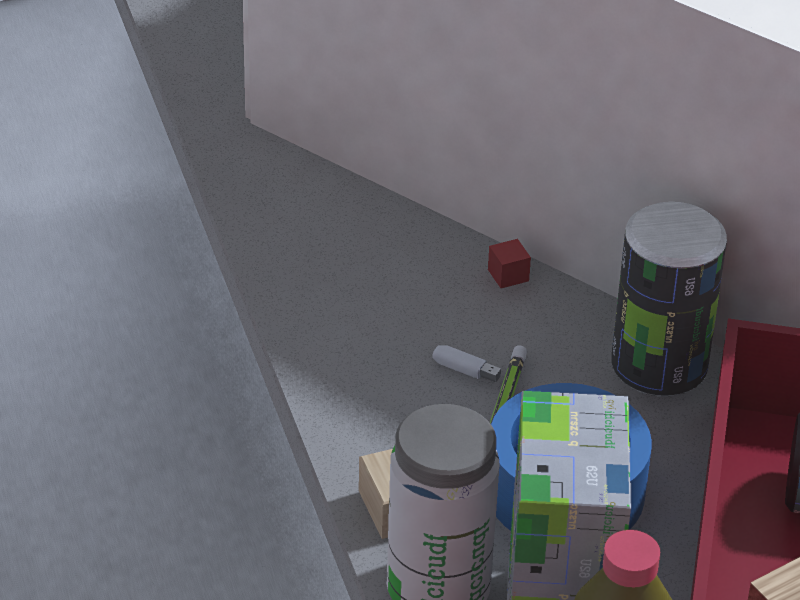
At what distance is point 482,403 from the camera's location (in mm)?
1629

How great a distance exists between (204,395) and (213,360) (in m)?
0.059

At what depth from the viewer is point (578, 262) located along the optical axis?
1717 mm

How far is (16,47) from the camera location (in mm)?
3220

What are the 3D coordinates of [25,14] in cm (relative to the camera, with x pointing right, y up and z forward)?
(-50.5, 38.5, 327.8)

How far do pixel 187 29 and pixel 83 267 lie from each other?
979 mm

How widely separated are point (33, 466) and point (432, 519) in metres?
1.290

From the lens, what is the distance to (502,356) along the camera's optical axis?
166.4 cm

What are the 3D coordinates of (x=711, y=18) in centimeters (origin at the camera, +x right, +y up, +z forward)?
(19.5, 17.7, 152.4)

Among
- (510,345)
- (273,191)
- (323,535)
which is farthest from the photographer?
(323,535)

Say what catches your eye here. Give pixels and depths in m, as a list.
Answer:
- plug (465, 363): 1.643 m
- can (667, 298): 1.575 m

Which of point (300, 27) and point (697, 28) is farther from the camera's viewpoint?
point (300, 27)

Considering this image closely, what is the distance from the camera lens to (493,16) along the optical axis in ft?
5.376

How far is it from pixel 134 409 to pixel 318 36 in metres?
1.028

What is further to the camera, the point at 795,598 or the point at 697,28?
the point at 697,28

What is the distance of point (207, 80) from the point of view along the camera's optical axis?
1.896 m

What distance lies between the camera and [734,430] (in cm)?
161.0

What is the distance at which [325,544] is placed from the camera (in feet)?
8.398
